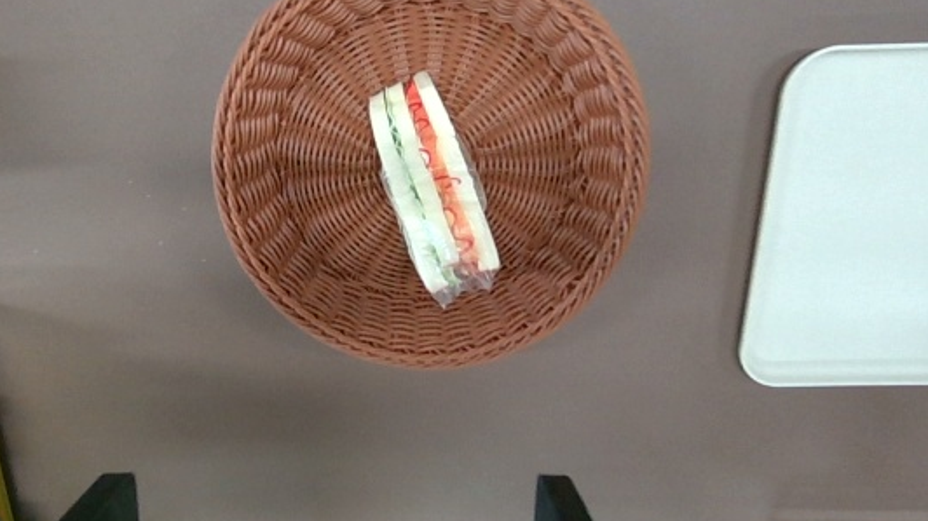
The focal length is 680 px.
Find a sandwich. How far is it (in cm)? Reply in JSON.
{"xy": [435, 190], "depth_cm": 41.8}
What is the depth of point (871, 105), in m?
0.477
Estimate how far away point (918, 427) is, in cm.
56.6
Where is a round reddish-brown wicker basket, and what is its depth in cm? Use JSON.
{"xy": [286, 190], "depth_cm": 50.8}
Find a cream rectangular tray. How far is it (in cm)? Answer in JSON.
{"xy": [859, 215], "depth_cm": 50.5}
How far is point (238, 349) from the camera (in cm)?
56.6
